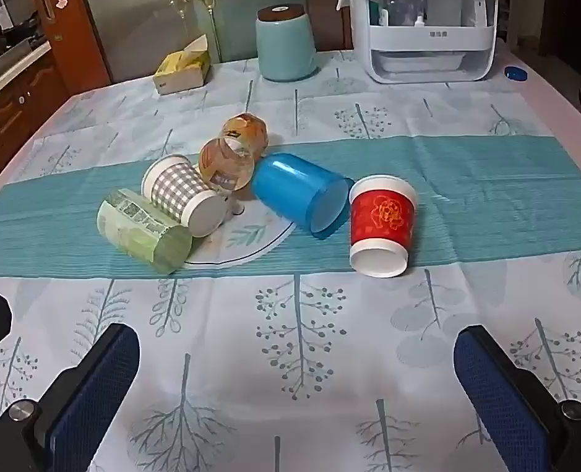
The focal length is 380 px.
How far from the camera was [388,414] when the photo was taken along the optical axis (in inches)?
11.23

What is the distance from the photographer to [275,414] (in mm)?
298

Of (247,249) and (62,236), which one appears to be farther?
(62,236)

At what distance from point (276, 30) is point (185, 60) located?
224mm

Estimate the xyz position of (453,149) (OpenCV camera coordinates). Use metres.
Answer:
(0.239, -0.126, 0.513)

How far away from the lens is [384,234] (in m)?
0.35

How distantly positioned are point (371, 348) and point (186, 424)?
18.0 centimetres

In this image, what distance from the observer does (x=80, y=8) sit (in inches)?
29.18

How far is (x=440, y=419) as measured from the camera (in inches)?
10.75

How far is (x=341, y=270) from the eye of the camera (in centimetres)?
39.6

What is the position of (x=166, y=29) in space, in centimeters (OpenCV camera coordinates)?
(-31.9, -52.4, 83.0)

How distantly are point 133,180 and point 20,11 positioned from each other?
8.304 feet

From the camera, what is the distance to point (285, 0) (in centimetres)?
78.7

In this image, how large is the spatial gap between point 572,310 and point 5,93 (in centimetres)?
215.4

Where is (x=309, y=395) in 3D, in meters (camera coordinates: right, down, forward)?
(0.016, 0.138, 0.308)

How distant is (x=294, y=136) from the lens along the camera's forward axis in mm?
581

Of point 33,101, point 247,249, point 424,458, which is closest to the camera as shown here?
point 424,458

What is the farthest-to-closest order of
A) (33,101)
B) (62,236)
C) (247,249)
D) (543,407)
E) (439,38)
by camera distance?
1. (33,101)
2. (439,38)
3. (62,236)
4. (247,249)
5. (543,407)

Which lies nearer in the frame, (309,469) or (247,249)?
(309,469)

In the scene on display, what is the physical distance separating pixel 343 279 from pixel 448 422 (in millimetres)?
179

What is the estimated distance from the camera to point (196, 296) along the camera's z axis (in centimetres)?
39.4

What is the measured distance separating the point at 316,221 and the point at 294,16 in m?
0.46

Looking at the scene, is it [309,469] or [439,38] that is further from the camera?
[439,38]
